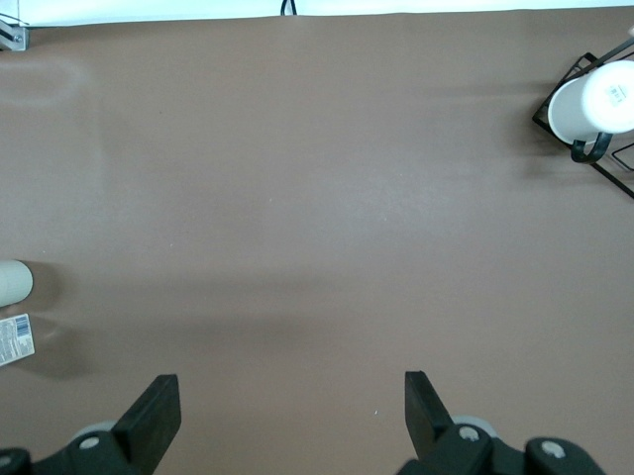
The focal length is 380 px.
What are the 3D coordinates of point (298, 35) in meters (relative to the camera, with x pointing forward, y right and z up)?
(0.626, -0.034, 0.335)

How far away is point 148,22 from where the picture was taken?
0.638 meters

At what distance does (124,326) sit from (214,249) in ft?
0.684

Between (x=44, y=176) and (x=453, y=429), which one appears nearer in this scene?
(x=453, y=429)

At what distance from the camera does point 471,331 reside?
0.629 metres

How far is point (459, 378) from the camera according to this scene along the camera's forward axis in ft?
2.075

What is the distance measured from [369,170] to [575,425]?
538mm

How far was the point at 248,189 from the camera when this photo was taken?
639mm

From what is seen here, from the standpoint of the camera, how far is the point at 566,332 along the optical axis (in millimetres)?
621

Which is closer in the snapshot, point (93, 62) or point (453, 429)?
point (453, 429)

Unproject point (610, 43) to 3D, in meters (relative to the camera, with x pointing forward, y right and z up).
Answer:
(0.600, 0.459, 0.310)

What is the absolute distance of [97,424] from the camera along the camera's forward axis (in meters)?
0.666

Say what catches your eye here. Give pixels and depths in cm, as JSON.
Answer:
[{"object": "cup", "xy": [11, 283], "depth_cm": 61.4}]

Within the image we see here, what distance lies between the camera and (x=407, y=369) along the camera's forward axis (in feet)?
2.088

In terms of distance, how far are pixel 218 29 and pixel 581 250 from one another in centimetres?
69.7

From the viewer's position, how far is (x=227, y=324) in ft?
2.129

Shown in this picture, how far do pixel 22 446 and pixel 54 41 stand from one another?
27.91 inches

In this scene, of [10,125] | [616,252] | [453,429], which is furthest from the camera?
[10,125]
